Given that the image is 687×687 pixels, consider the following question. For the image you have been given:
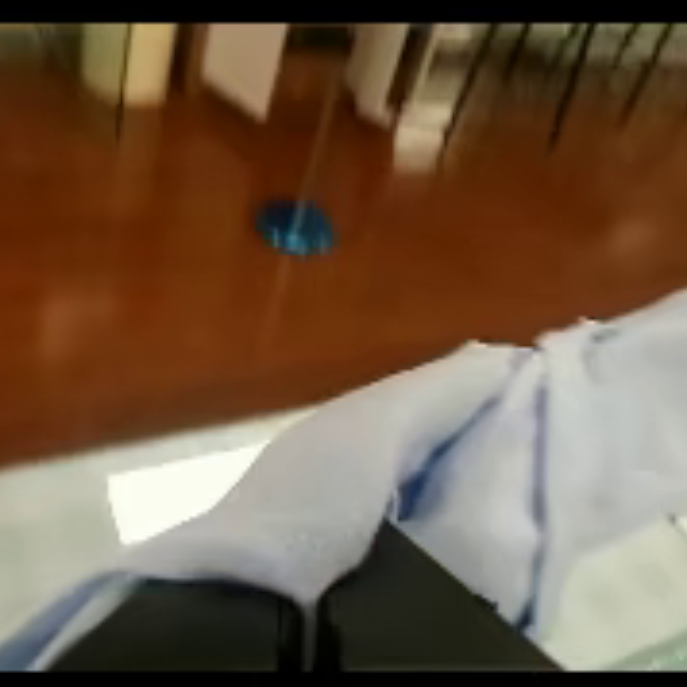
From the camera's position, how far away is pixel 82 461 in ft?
2.920

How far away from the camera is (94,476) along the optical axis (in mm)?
881

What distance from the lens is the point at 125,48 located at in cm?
213.5

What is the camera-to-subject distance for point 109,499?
2.844 ft

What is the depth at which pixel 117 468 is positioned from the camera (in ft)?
2.937

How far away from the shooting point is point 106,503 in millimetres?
862

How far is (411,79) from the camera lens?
9.393ft

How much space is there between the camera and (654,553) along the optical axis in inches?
40.60

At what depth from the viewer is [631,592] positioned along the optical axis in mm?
978
